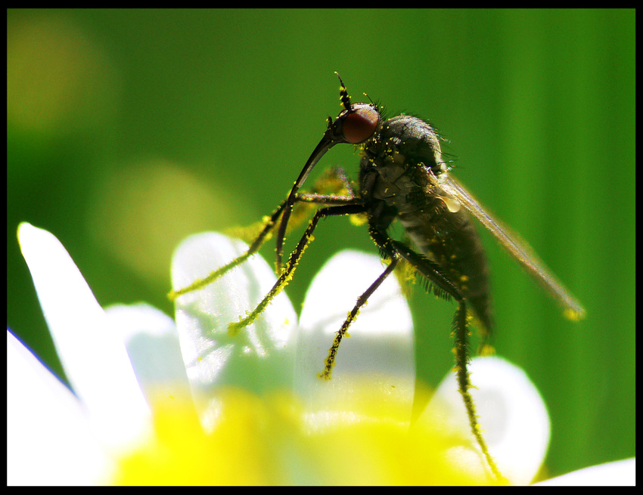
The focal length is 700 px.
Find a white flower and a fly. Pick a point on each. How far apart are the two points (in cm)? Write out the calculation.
White flower: at (246, 386), depth ≈ 1.7 cm
Fly: at (424, 223), depth ≈ 2.2 cm
Difference across the image ≈ 0.6 cm
Depth difference = 2.2 − 1.7 = 0.5 cm
Distance = √(difference across the image² + depth difference²) = √(0.6² + 0.5²) = 0.8 cm
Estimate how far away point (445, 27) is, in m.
0.02
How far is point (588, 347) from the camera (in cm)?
2.3
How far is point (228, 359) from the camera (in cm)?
1.7
